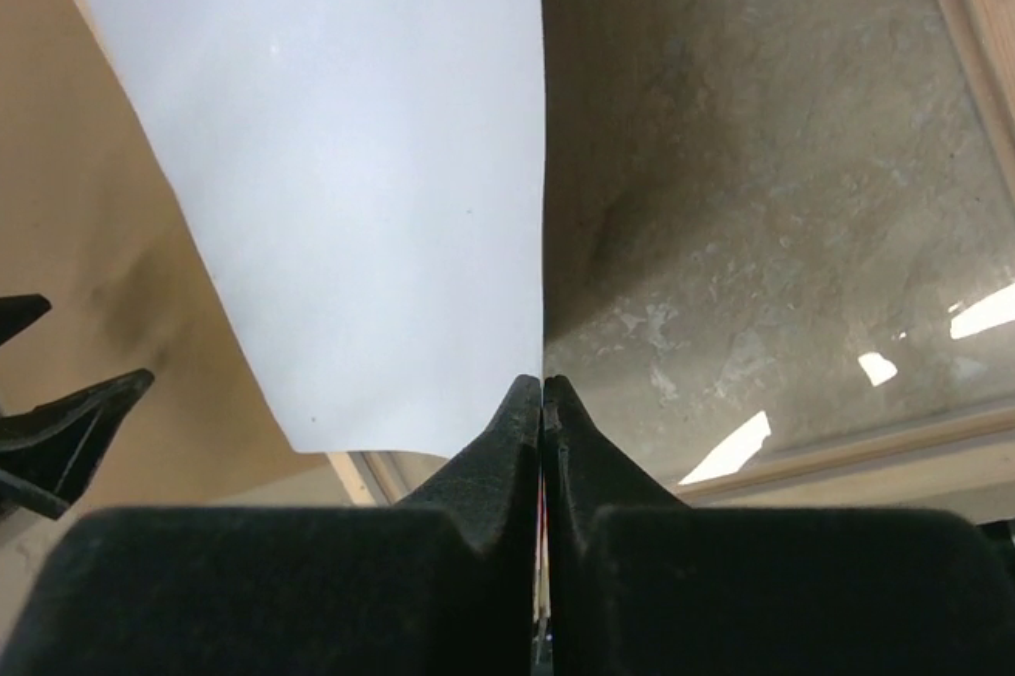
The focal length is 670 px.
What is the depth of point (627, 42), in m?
0.238
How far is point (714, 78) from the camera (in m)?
0.231
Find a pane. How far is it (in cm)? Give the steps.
Pixel: (785, 231)
Edges: (546, 232), (980, 125)
Apparent size = sqrt((980 - 546)^2 + (232 - 125)^2) = 447 px
Actual size: about 15.3 cm
Distance from the camera = focal length * actual size / apparent size = 670 * 15.3 / 447 = 22.9 cm
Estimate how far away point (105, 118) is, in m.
0.351
